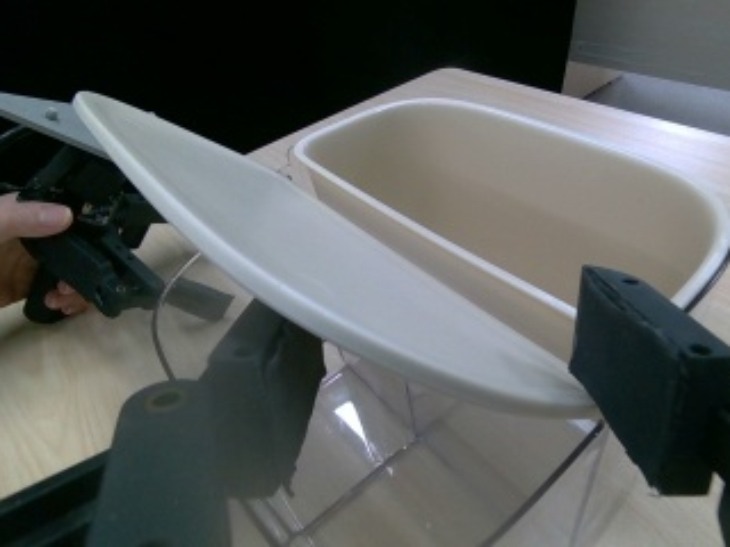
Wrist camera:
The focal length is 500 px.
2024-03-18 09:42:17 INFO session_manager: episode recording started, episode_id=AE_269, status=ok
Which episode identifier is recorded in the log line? The recorded episode identifier is AE_269.
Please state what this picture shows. The picture shows a cream tub with a rounded rim on a table, with a flat cream piece resembling a lid tilted in front of it among dark gripper parts.
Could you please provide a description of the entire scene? An open cream tub and transparent plastic sit on a pale wooden table, and a flat, curved-edged cream piece is tilted in front of the tub. Dark gripper fingers appear in the foreground, while a hand holds a black mechanical device at the left. The background is largely black, with a grey area at the upper right.
How far off is the spot at [582, 365] from whoever took this picture? (in centimetres) 9.0
Depth to the cream inner tub at [516, 199], please. (in centimetres) 21.0
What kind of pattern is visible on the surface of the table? The table surface has a light wood-grain pattern.
Who's closer to the camera, the spot at [596, 306] or the spot at [653, 30]? spot at [596, 306]
